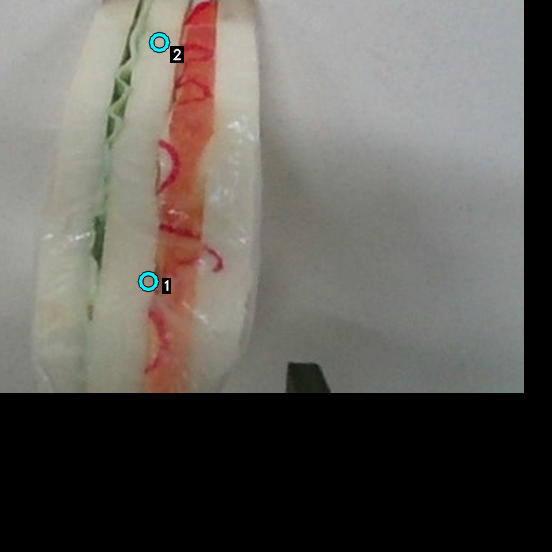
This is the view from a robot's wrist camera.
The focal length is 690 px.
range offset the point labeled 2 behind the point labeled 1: 3.7 cm.
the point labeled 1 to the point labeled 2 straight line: 7.2 cm.
